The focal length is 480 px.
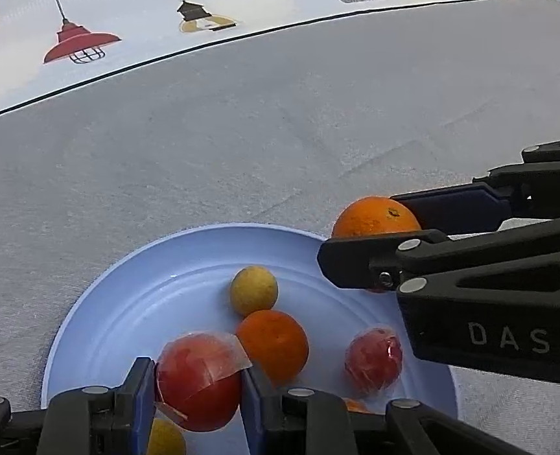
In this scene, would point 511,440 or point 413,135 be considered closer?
point 511,440

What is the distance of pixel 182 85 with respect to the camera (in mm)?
406

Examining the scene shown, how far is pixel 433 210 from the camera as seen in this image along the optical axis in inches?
7.56

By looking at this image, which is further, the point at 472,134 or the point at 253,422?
the point at 472,134

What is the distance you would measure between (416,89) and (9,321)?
1.382 feet

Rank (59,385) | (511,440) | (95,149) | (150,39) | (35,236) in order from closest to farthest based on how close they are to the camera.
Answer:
1. (59,385)
2. (511,440)
3. (35,236)
4. (95,149)
5. (150,39)

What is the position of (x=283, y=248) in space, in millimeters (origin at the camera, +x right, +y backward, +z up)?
(2, -279, -12)

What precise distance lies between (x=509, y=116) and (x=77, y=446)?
51.6 centimetres

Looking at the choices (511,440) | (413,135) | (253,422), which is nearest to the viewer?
(253,422)

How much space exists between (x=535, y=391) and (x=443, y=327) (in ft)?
0.668

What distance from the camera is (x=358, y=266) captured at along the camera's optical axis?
166mm

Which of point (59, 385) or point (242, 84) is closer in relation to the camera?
point (59, 385)

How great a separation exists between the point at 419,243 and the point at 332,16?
49.7 centimetres

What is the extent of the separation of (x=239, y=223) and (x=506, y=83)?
0.436 m

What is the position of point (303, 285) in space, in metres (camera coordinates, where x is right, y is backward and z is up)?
(0.013, -0.275, -0.033)

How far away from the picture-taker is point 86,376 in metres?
0.210

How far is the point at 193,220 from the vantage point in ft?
0.989

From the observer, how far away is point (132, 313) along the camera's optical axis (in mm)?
240

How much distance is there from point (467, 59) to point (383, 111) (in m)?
0.218

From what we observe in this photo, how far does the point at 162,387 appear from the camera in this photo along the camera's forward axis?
142 millimetres

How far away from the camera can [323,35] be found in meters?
0.516

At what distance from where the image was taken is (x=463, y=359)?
0.105 metres

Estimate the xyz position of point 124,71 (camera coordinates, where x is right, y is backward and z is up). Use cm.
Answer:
(-13.8, -41.0, 14.5)
